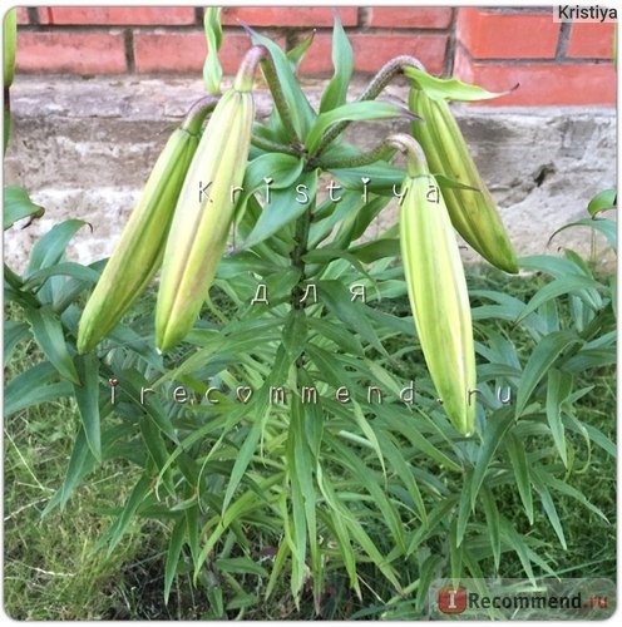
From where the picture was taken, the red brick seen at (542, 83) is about 1.9 meters away.
